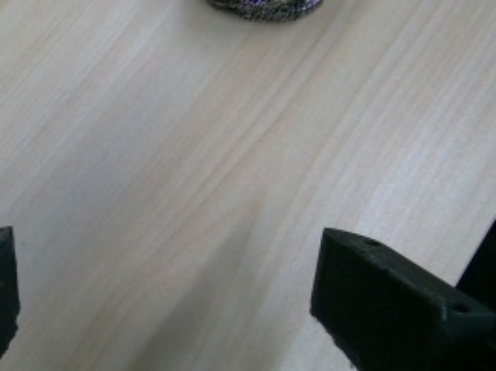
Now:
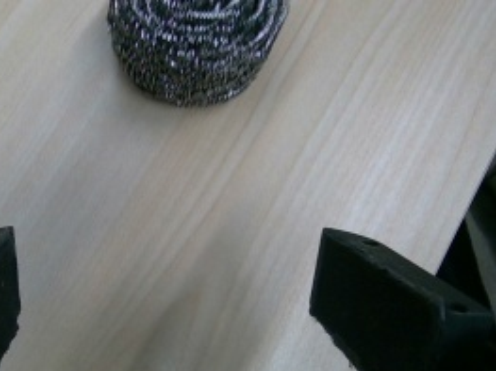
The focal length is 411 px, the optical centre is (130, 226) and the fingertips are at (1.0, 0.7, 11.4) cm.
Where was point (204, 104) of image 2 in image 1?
[275, 19]
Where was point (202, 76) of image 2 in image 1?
out of view
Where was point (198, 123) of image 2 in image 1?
[266, 40]
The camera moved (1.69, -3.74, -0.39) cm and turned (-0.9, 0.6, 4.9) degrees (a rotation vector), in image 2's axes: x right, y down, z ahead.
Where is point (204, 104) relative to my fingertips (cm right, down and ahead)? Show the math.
In image 1: (275, 19)
Lens distortion: small
Corrected for the turn = (275, 19) rotated by (0.9, -0.6, -4.9) degrees = (253, 0)
Parallax in y = 0 − 104 = -104 px
Pixels from centre = 0 − 226 = -226 px
Depth = (focal length × move down − pixels from centre × move ahead) / parallax = (411 × (-3.74) − (-226) × (-0.39)) / (-104) = (-1537.14 − 88.14) / (-104) = -1625.28 / (-104) = 15.6 cm
Right of the camera = (x − centre x) × depth / focal length = (204 − 130) × 15.6 / 411 = 2.8 cm
Down from the camera = (y − centre y) × depth / focal length = (104 − 226) × 15.6 / 411 = -4.6 cm
From the fingertips = (right, down, depth) − fingertips = (2.8, -4.6, 15.6) − (1.0, 0.7, 11.4) = (1.8, -5.3, 4.2) cm
If I closed now, would that point be between the fingertips? no
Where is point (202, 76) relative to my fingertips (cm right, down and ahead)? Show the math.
In image 1: out of view, so can't triangulate
Depth ≈ 12.8 cm
Right of the camera = (x − centre x) × depth / focal length = (202 − 130) × 12.8 / 411 = 2.2 cm
Down from the camera = (y − centre y) × depth / focal length = (76 − 226) × 12.8 / 411 = -4.7 cm
From the fingertips = (right, down, depth) − fingertips = (2.2, -4.7, 12.8) − (1.0, 0.7, 11.4) = (1.2, -5.4, 1.4) cm
If I closed now, would that point be between the fingertips? no
